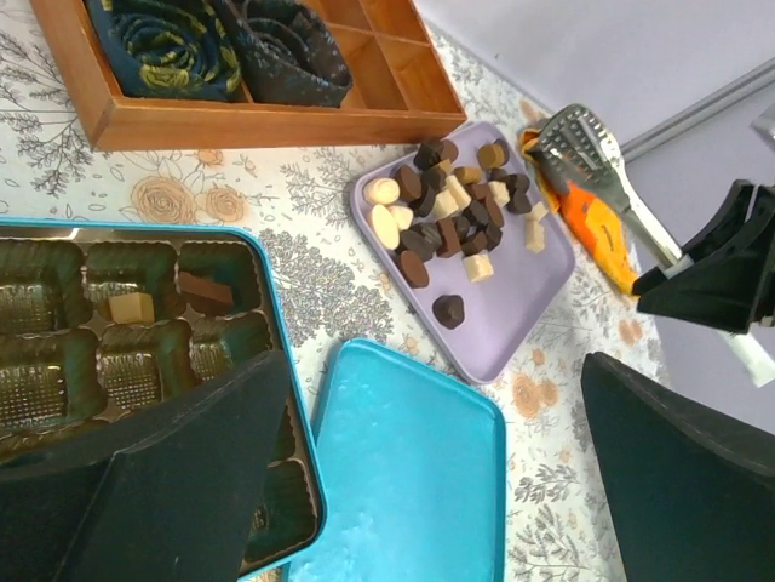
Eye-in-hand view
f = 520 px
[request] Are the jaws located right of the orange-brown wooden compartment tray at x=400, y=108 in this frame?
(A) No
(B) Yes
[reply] (B)
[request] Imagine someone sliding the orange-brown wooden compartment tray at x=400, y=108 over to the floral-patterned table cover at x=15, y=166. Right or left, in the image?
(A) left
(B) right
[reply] (A)
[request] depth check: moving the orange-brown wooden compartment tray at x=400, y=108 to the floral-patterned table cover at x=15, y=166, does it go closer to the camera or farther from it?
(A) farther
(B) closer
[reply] (B)
